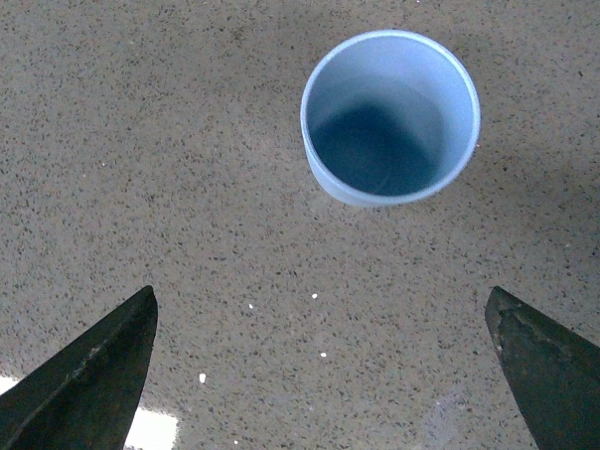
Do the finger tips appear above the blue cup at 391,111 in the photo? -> no
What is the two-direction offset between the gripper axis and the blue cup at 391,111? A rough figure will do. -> 2 inches to the right; 0 inches up
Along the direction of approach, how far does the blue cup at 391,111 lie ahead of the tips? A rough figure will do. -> approximately 6 inches
